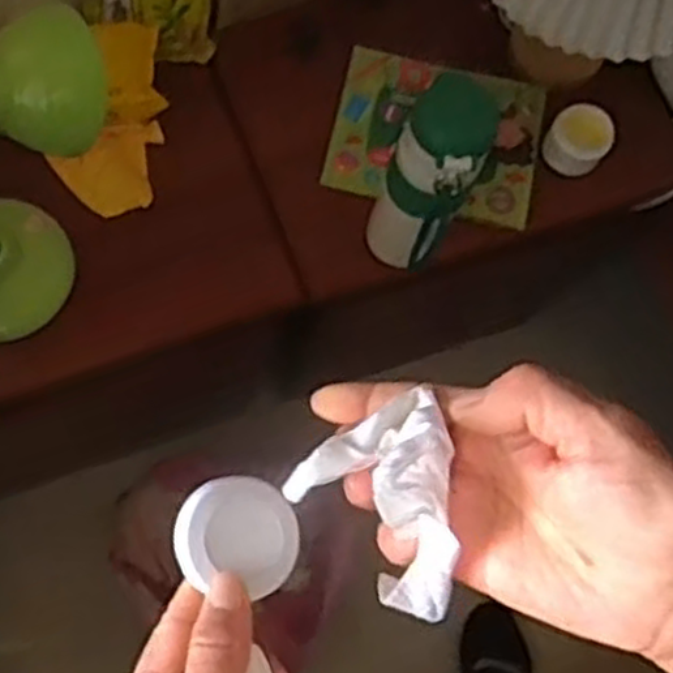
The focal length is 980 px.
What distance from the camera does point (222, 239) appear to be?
0.99m

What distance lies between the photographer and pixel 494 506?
1.189 feet

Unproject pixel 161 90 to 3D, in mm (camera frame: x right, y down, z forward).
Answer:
(-188, -261, 1030)

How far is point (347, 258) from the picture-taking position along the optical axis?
1.00 meters

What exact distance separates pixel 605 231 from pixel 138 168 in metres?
0.55

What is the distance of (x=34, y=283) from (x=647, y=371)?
0.72 m

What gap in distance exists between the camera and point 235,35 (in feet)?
3.51

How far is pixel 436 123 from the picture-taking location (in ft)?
2.64

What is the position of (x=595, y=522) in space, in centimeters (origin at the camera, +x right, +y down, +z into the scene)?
(8.1, 5.9, 32.2)

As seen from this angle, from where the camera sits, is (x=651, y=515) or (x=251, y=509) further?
(x=251, y=509)

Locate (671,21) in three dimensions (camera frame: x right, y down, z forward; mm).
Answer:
(274, -262, 860)

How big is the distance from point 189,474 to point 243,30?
1.735 ft

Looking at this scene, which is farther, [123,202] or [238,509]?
[123,202]

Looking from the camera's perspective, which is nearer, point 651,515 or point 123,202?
point 651,515

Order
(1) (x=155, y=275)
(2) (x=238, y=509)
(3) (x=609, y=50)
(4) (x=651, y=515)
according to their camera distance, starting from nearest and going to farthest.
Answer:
(4) (x=651, y=515)
(2) (x=238, y=509)
(3) (x=609, y=50)
(1) (x=155, y=275)

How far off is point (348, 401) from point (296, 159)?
682 millimetres

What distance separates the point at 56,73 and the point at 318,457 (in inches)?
18.60

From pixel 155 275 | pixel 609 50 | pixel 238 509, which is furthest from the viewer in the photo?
pixel 155 275

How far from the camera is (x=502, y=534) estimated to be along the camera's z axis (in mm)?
357

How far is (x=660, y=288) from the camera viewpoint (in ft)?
3.83

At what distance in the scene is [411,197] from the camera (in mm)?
885

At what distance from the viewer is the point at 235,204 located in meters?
1.01

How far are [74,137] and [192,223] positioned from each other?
0.868 feet
